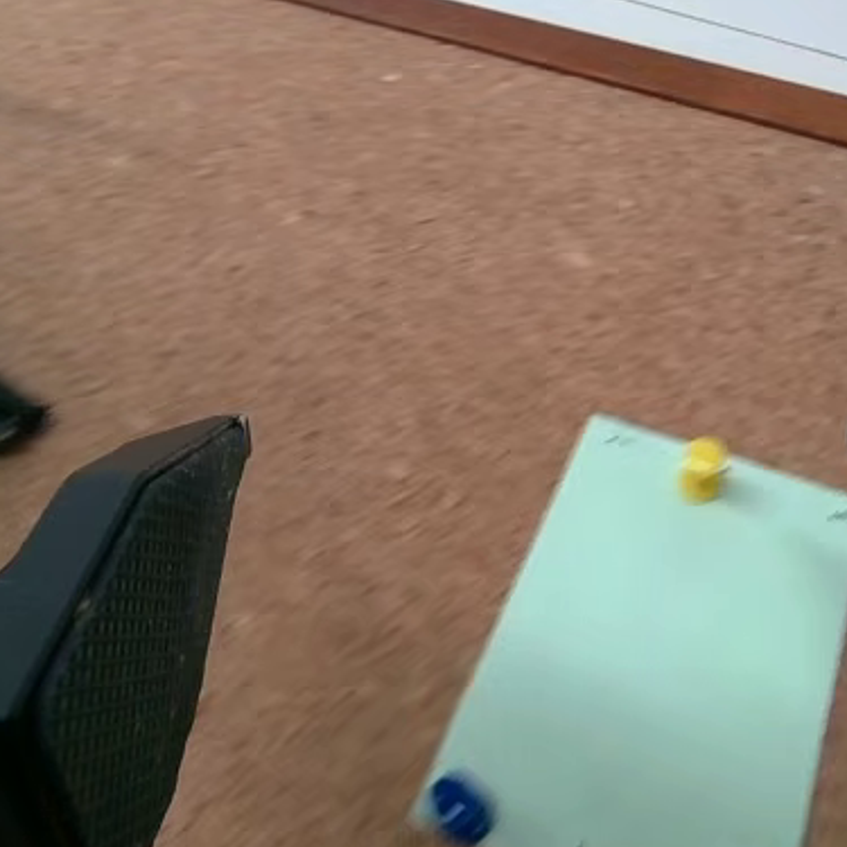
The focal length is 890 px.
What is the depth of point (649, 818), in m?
0.12
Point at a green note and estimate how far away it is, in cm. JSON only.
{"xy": [638, 723], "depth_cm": 13.1}
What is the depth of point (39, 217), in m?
0.21
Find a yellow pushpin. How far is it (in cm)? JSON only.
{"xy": [708, 457], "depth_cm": 15.1}
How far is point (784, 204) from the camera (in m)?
0.20
